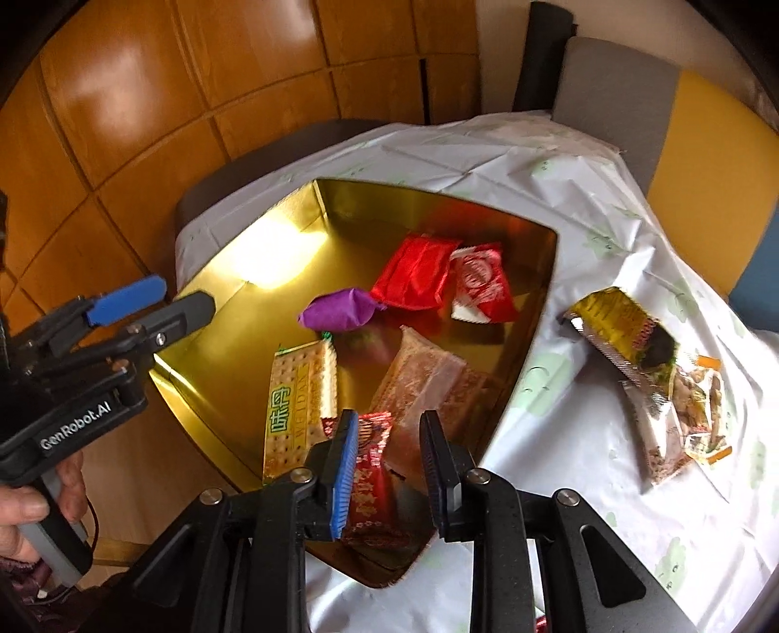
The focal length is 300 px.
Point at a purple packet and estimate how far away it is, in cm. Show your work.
Pixel: (342, 310)
Opposite edges: (300, 324), (376, 300)
Size in pixels = √((376 - 300)² + (324 - 300)²) = 80 px
Real size ≈ 5.3 cm
Depth = focal length × real size / size in pixels = 300 × 5.3 / 80 = 19.9 cm
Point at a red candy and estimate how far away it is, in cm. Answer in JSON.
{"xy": [412, 280], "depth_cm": 23.2}
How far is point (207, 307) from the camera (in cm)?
12.9
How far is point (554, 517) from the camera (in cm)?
5.9
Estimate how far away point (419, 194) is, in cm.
26.1
